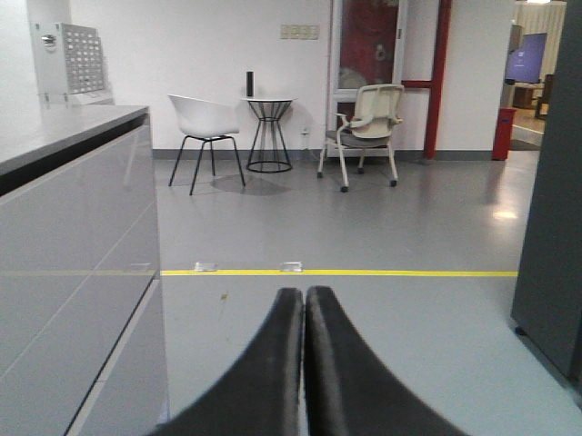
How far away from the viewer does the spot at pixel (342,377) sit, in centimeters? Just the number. 7.6
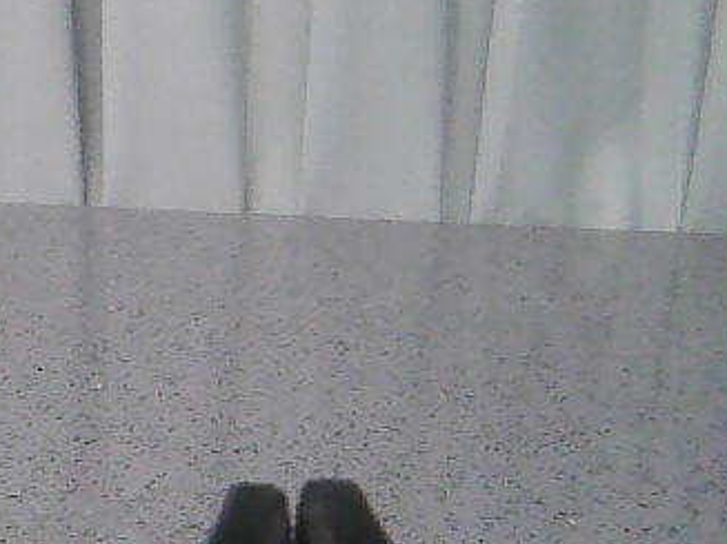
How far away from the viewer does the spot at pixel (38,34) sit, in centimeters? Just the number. 73.1
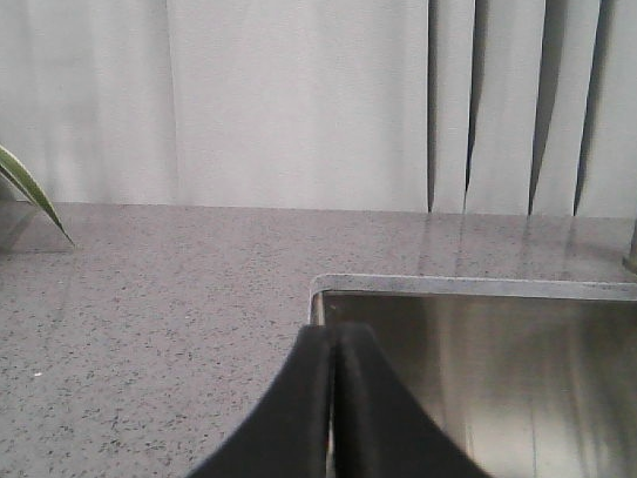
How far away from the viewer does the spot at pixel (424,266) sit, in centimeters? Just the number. 51.5
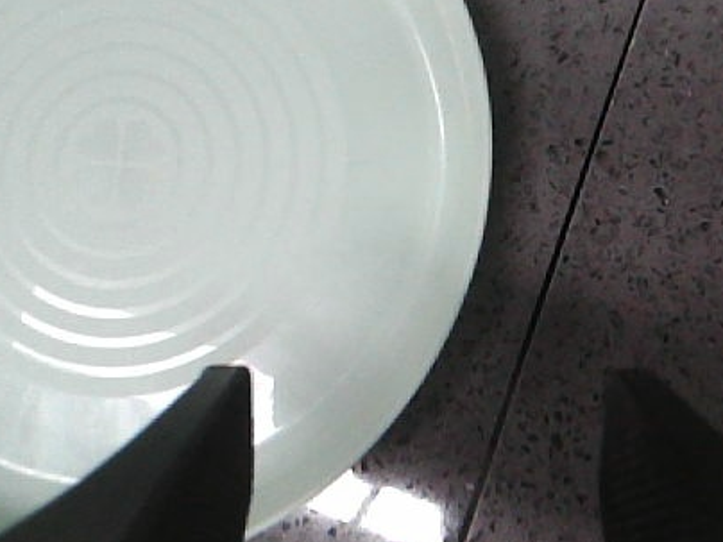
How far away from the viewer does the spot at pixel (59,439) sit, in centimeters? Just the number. 22.7
